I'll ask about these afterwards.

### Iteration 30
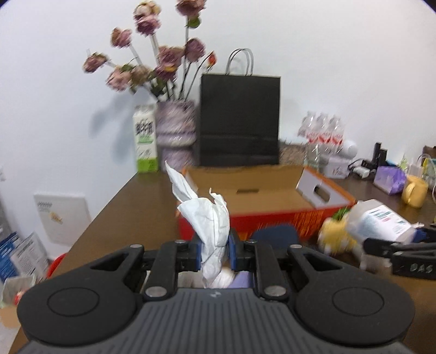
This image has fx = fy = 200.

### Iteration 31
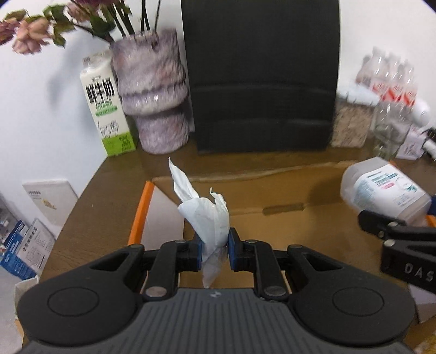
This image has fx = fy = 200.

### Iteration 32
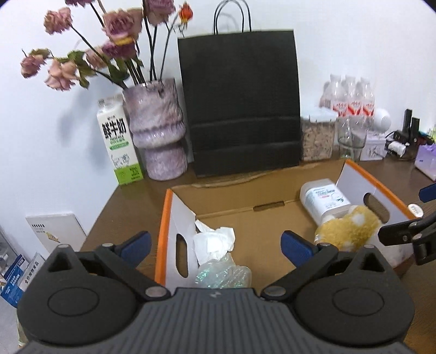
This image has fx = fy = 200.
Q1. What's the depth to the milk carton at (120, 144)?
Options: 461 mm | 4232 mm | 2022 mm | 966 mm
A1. 461 mm

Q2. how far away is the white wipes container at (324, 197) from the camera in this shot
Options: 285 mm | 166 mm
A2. 285 mm

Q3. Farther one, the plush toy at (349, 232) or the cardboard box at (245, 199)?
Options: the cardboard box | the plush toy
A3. the cardboard box

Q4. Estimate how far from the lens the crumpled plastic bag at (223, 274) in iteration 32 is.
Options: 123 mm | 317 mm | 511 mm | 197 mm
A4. 197 mm

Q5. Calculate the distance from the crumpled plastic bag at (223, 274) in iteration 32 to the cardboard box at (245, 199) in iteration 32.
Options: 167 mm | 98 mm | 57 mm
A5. 167 mm

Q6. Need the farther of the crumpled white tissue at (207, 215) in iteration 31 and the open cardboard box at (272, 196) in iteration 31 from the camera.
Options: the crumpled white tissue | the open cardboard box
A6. the open cardboard box

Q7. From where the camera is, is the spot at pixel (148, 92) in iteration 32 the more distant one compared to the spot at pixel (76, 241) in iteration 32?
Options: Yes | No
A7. No

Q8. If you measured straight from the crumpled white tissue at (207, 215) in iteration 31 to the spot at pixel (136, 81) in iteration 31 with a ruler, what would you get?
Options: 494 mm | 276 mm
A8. 276 mm

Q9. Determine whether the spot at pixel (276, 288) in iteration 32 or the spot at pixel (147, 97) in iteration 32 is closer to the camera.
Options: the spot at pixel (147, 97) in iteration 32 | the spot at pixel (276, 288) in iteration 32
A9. the spot at pixel (276, 288) in iteration 32

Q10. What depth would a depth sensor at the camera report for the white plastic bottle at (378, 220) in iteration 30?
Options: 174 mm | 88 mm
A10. 174 mm

